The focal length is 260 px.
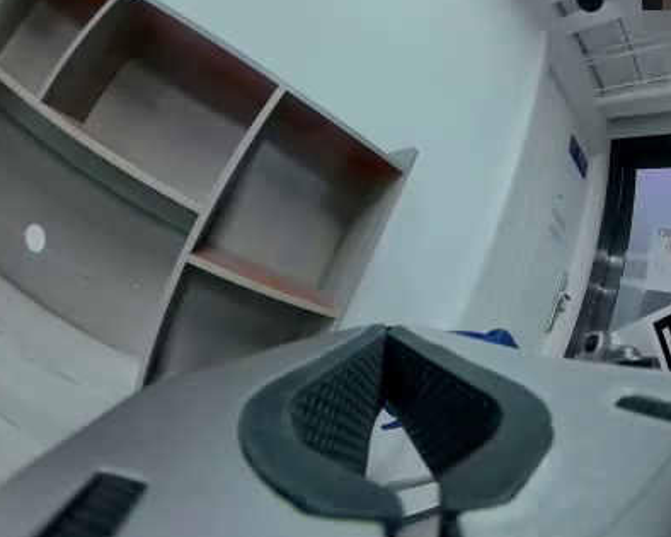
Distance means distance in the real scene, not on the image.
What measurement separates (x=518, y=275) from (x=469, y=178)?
523 millimetres

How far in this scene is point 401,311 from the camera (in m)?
0.665

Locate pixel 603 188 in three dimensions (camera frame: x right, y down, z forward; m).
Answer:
(1.835, -0.452, 1.126)

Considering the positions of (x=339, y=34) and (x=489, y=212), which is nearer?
(x=339, y=34)

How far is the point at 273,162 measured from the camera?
47.0 cm

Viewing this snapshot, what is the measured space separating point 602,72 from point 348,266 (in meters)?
2.221

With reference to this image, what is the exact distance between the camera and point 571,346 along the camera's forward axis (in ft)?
4.045

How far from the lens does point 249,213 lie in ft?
1.579

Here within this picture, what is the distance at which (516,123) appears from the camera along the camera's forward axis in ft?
2.211

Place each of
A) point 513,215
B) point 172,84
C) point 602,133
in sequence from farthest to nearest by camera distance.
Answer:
point 602,133
point 513,215
point 172,84

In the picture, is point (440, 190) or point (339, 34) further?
point (440, 190)

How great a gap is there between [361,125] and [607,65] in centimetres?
200.6

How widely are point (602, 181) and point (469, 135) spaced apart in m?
1.488

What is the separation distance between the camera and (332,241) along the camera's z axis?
0.553 meters

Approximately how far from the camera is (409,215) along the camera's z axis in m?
0.606

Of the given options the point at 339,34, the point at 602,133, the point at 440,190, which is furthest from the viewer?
the point at 602,133

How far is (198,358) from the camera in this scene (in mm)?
516

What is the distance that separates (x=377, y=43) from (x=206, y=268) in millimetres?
603

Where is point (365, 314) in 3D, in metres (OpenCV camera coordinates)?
(0.069, 0.112, 0.628)

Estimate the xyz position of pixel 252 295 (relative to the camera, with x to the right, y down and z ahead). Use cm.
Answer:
(-16.3, 5.6, 52.4)

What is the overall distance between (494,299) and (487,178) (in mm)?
458

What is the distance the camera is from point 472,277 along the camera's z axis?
74.0 cm

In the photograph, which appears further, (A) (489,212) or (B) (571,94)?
(B) (571,94)
